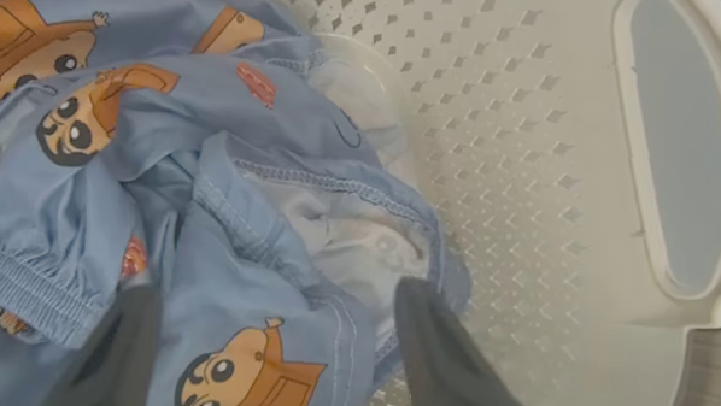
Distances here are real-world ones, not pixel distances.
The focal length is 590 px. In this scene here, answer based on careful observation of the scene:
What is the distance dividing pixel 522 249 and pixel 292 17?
0.439 ft

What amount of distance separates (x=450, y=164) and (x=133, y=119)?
0.140 metres

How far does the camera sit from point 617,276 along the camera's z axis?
208 millimetres

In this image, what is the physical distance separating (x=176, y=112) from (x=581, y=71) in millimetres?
135

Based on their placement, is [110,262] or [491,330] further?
[491,330]

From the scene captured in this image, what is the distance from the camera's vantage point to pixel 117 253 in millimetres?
176

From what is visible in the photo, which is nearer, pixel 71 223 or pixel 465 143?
pixel 71 223

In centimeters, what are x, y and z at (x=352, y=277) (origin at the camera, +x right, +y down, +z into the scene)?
(-0.3, 2.7, 21.2)

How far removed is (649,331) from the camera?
7.77 inches

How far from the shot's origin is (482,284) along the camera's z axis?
0.885ft

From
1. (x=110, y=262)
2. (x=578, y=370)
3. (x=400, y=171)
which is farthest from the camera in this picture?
(x=400, y=171)

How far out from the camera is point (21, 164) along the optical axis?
17.7 centimetres

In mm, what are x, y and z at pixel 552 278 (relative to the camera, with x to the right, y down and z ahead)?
(71, 29, 233)

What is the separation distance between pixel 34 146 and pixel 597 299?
19.3cm

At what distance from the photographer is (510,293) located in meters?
0.254

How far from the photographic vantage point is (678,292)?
0.189 meters

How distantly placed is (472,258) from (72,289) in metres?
0.167

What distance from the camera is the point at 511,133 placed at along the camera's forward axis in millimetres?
239

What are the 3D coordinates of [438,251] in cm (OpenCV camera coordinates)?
(3.0, 1.9, 24.0)

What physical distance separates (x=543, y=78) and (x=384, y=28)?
0.236 ft

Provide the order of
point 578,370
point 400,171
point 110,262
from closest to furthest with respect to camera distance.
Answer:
point 110,262, point 578,370, point 400,171

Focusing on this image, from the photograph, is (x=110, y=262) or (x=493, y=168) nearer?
(x=110, y=262)

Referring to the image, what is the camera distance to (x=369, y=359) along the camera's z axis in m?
0.220
